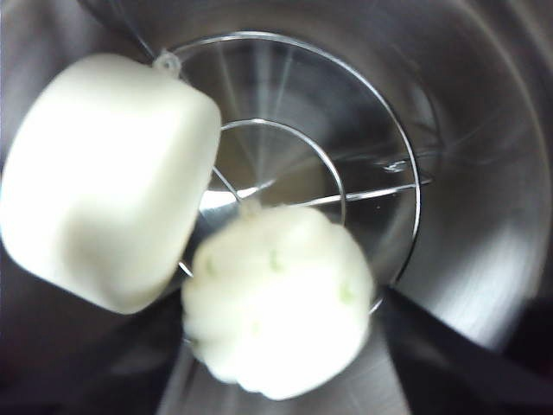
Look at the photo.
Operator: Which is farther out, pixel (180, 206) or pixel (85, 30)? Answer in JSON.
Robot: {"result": "pixel (85, 30)"}
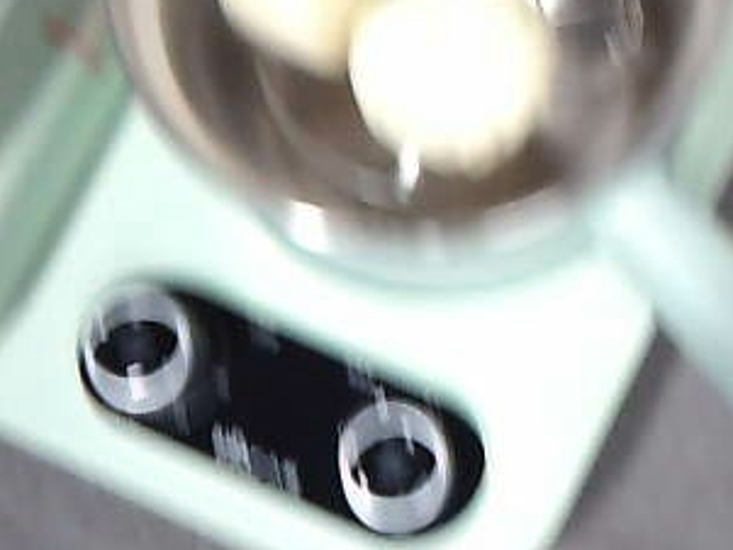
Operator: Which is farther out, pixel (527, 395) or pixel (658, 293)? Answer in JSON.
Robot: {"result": "pixel (527, 395)"}
